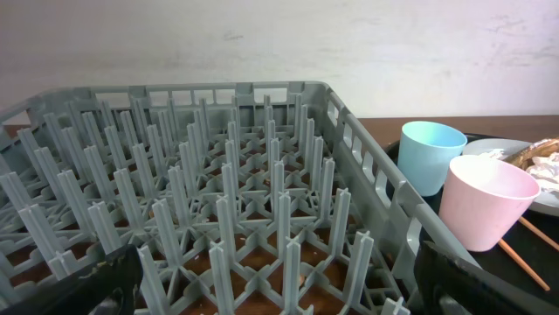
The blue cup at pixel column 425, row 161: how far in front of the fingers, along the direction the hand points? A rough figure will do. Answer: Along the tool axis, the blue cup at pixel column 425, row 161 sits beyond the tool tip by 25 cm.
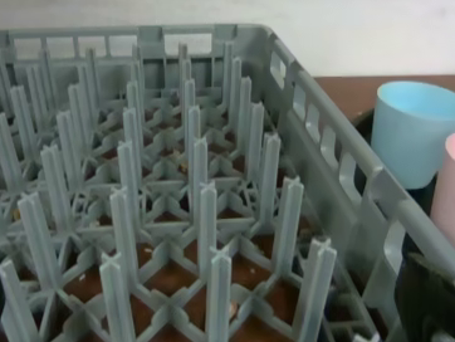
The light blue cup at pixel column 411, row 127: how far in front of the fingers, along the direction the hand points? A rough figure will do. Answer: Along the tool axis, the light blue cup at pixel column 411, row 127 sits beyond the tool tip by 25 cm.
